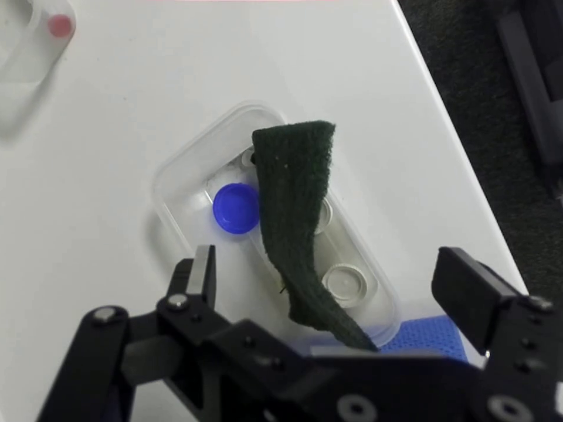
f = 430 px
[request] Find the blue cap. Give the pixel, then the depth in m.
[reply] (236, 208), 0.336 m
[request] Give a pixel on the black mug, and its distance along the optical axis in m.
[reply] Not in view.
